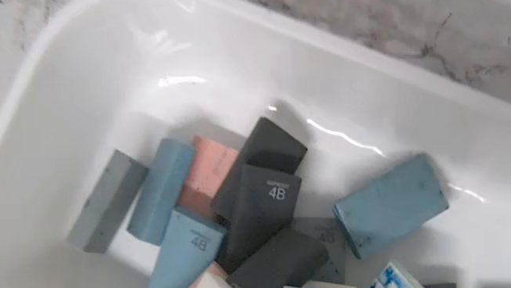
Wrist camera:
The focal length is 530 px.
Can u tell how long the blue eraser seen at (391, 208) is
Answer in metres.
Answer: 0.045 m
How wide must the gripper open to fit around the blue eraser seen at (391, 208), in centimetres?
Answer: 2.6 cm
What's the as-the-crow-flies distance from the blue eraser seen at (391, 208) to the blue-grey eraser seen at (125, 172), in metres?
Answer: 0.118 m
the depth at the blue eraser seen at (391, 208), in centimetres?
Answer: 22.4 cm
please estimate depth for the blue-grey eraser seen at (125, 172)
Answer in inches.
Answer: 9.3 in
